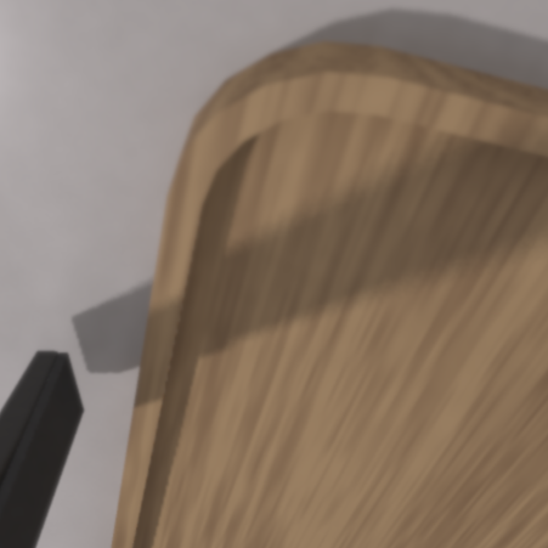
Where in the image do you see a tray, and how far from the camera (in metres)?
[378, 337], 0.116 metres

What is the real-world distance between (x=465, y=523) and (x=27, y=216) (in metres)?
0.13

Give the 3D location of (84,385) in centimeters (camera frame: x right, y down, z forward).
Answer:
(-4.0, 2.4, 13.3)

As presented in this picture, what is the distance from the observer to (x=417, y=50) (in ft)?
0.28

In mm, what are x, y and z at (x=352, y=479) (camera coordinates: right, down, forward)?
(18, 48, 147)

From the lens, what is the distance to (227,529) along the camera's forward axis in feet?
0.54

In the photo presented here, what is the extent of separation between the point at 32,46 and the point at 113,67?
1.1 cm

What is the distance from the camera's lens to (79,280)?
0.374ft

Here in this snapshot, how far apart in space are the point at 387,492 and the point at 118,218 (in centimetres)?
9.3

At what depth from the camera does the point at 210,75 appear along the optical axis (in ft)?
0.29

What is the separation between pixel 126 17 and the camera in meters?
0.08

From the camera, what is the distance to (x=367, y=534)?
0.16 metres

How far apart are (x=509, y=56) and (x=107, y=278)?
0.249ft

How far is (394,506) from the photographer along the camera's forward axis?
6.05 inches

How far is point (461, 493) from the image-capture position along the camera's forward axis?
0.15m
